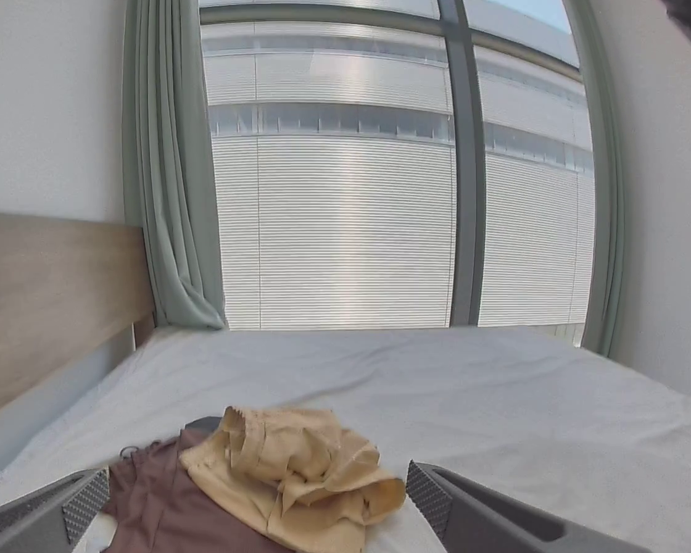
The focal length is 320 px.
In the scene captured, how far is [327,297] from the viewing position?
5.197 feet

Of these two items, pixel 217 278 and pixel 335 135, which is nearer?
pixel 217 278

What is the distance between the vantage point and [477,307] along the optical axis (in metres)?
1.718

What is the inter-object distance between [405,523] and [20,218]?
3.151 feet

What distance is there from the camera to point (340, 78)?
60.44 inches

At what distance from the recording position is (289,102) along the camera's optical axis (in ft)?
4.811

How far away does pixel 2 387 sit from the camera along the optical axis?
346 mm

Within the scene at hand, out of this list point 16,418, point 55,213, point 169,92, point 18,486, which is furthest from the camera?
point 169,92

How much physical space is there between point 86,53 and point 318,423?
4.562ft

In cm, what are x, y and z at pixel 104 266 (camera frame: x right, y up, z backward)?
(-77.5, 5.2, -84.9)

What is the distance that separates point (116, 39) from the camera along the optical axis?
3.304 ft

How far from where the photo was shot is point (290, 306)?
60.17 inches

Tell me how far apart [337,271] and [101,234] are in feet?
3.490

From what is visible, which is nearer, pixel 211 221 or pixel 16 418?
pixel 16 418

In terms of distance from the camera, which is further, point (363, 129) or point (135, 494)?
point (363, 129)

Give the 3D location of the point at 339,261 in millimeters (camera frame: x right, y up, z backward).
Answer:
(-30, 75, -1590)

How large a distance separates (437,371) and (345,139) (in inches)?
44.87

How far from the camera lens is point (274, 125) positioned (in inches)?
57.07

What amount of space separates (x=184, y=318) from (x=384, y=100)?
1.467 metres

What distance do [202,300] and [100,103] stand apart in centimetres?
92.2

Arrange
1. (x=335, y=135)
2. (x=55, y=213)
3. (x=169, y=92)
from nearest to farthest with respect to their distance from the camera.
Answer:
(x=55, y=213) → (x=169, y=92) → (x=335, y=135)

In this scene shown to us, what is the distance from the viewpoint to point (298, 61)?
1.470 meters

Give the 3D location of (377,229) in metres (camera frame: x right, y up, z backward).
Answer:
(0.164, 0.232, -1.643)
